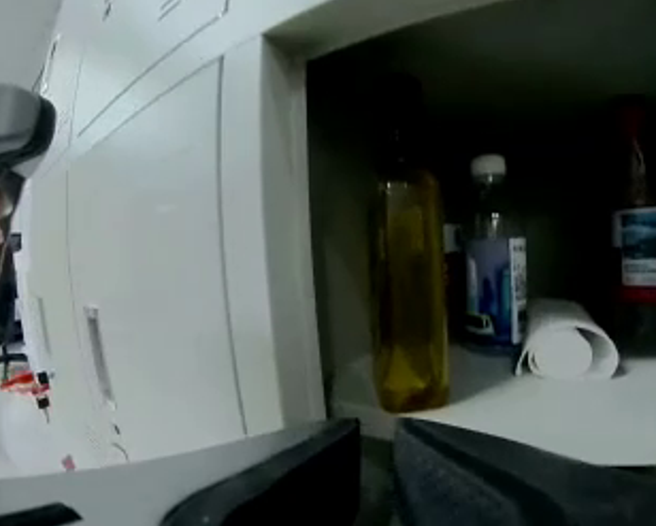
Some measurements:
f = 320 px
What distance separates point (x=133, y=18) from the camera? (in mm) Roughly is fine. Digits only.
234

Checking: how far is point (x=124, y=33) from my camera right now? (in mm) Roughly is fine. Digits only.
242

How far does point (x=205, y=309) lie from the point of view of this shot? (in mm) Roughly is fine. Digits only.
177

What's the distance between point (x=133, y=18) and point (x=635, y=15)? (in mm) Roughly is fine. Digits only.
392

